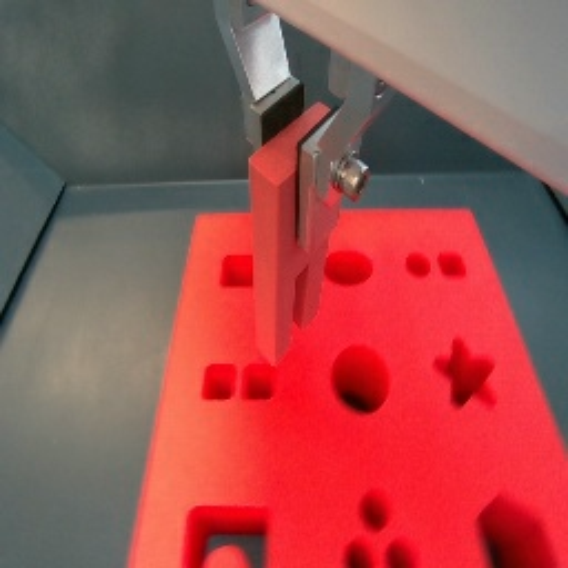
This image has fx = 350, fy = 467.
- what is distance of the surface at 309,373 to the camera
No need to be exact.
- 22 centimetres or so.
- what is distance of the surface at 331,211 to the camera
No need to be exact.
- 14 centimetres or so.
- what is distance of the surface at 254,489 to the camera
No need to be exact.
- 18 centimetres or so.
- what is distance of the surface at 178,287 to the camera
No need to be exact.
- 32 centimetres or so.
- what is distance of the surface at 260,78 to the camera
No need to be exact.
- 12 centimetres or so.
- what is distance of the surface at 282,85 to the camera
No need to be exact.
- 13 centimetres or so.
